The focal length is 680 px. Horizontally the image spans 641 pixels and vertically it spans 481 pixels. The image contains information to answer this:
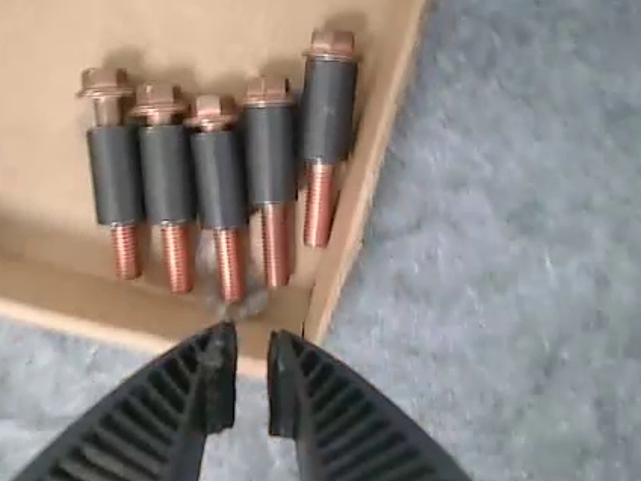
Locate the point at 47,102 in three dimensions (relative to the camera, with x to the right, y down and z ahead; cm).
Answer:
(-10.1, -5.1, 25.1)

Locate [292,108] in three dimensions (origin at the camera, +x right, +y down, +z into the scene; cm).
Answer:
(-1.0, -4.7, 24.1)

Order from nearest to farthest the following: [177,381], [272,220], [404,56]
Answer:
[177,381] < [404,56] < [272,220]

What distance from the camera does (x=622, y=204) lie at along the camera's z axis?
246mm

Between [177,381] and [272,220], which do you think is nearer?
[177,381]

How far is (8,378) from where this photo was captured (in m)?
0.27

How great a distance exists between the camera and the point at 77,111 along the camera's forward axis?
0.25m

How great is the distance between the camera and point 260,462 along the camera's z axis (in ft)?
0.88

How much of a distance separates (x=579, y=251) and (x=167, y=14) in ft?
0.56

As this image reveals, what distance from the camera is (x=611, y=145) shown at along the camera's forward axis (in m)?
0.24

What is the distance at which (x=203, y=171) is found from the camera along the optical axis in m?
0.24

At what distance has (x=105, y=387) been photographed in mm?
267

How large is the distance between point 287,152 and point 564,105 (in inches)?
3.92

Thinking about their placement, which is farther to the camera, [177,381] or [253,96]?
[253,96]

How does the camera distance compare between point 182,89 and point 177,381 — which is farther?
point 182,89

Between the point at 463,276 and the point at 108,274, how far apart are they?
13.4cm

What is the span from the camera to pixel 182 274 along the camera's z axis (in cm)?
24.7

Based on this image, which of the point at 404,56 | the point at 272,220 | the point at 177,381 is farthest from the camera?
the point at 272,220

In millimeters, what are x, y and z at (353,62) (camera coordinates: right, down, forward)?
(11, -61, 236)

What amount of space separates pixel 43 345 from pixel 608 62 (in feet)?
0.77

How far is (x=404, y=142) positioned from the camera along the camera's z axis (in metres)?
0.25

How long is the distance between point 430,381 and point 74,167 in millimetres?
157

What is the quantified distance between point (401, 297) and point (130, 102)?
0.402ft
